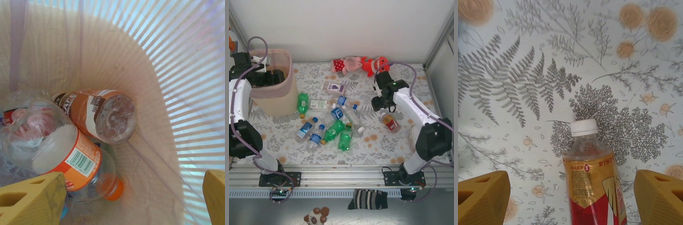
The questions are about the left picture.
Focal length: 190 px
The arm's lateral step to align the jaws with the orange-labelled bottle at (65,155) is 6 centimeters to the left.
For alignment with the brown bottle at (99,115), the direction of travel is left.
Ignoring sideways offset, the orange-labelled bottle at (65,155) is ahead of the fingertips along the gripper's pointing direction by 7 centimeters.
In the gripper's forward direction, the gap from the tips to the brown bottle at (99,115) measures 10 centimeters.
